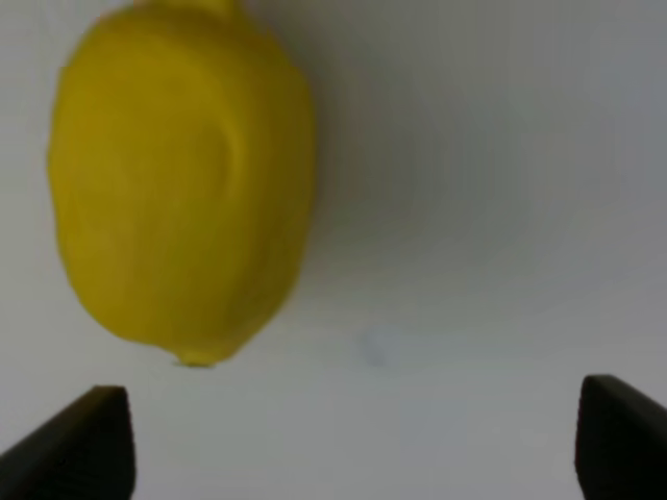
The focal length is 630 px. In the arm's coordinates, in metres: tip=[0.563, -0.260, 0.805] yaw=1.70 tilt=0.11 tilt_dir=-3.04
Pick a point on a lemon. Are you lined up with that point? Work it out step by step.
Lemon: at (182, 189)
Going straight down, the gripper lands at: (343, 275)
Offset right in the image ≈ -0.035 m
Offset up in the image ≈ 0.040 m
Image right, in the arm's axes = (cos(yaw), sin(yaw)) = (cos(1.70), sin(1.70)) = (-0.129, 0.992)
Image up, in the arm's axes = (-sin(yaw), cos(yaw)) = (-0.992, -0.129)
Move = offset right * image right + offset up * image up = -0.035 * (-0.129, 0.992) + 0.040 * (-0.992, -0.129) = (-0.035, -0.040) m
Goal = tip + move = (0.563, -0.260) + (-0.035, -0.040) = (0.528, -0.300) m
Length of the move = sqrt((-0.035)^2 + (-0.040)^2) = 0.053 m
Lined up (within 0.02 m)? 0.053 >= 0.02, so no
